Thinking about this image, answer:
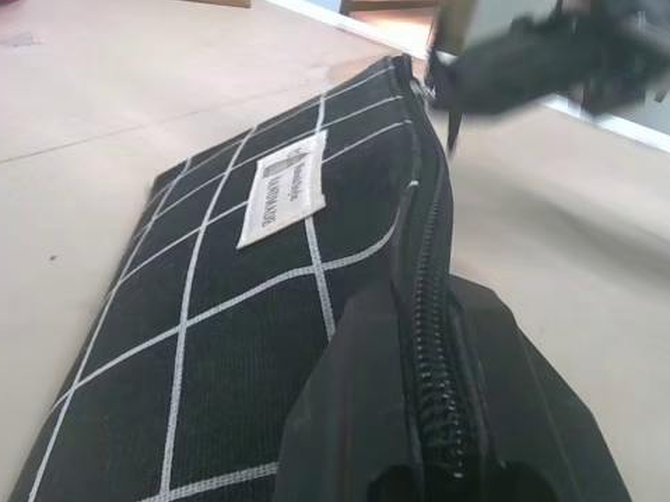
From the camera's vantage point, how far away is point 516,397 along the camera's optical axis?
0.205 ft

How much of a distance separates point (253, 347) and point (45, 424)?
85 millimetres

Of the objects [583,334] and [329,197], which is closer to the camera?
[329,197]

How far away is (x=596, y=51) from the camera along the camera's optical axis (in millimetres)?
216

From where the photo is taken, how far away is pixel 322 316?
0.116 meters

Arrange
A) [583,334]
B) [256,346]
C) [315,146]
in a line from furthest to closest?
[583,334], [315,146], [256,346]

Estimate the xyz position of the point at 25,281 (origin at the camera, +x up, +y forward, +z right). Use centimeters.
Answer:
(-1.2, 22.4, -12.1)

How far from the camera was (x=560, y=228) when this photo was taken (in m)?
0.347

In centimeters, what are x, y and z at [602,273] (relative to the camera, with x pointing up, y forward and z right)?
(-1.3, 30.8, 15.1)

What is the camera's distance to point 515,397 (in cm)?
6.2

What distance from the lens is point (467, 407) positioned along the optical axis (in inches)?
2.44

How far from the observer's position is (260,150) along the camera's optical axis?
217 millimetres

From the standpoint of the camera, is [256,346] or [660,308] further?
[660,308]

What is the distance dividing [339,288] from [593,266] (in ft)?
0.805

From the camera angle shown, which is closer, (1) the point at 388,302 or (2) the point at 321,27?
(1) the point at 388,302

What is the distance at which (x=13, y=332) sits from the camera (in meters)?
0.201

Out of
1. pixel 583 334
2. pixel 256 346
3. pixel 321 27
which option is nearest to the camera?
pixel 256 346

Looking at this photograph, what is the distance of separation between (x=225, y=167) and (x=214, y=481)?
0.150 m

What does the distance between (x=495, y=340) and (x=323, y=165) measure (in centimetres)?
11.1

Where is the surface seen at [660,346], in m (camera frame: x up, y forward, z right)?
(-0.046, 0.259, 0.158)

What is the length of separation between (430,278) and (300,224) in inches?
2.98

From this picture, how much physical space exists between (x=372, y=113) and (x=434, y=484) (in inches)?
5.57

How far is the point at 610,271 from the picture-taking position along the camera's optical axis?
1.022ft
